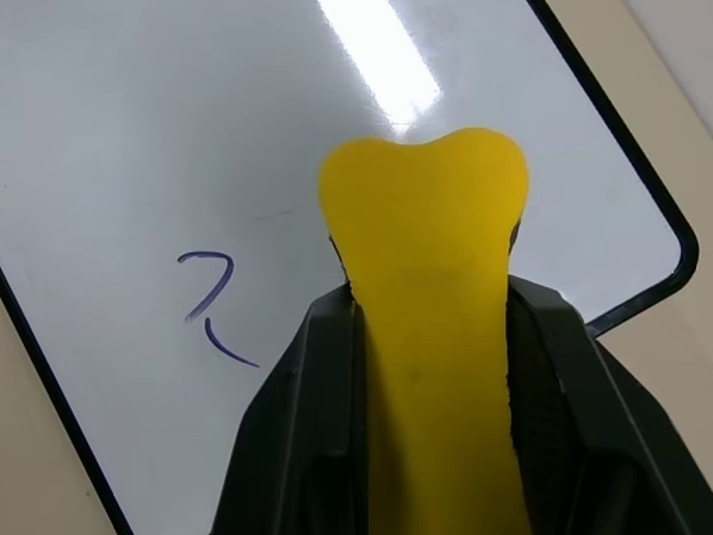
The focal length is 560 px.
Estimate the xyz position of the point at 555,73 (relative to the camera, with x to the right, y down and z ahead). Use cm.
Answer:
(6.2, -6.1, 16.9)

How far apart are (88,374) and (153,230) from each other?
52mm

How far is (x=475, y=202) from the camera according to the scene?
83 mm

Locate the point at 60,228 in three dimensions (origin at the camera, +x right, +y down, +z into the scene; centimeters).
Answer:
(-9.6, -1.3, 18.2)

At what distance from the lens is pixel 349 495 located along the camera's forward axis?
0.205 ft

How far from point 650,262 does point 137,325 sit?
0.16 meters

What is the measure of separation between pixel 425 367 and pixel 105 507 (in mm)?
148

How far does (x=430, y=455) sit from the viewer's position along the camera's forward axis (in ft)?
0.26

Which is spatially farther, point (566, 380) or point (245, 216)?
point (245, 216)

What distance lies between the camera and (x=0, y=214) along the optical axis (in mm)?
184

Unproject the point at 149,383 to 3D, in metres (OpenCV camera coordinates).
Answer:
(-0.067, 0.037, 0.181)

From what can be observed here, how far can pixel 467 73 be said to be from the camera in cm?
16.9

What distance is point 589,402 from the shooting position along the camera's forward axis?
0.06 metres

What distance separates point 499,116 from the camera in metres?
0.17

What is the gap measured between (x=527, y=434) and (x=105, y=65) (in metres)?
0.17

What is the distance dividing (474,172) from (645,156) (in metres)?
0.11

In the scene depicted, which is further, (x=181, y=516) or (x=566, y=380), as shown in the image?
(x=181, y=516)

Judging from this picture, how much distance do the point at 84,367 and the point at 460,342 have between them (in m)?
0.15

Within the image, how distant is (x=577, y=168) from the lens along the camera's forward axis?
0.551ft

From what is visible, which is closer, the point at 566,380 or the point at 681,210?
the point at 566,380

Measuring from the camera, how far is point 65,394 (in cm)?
18.3
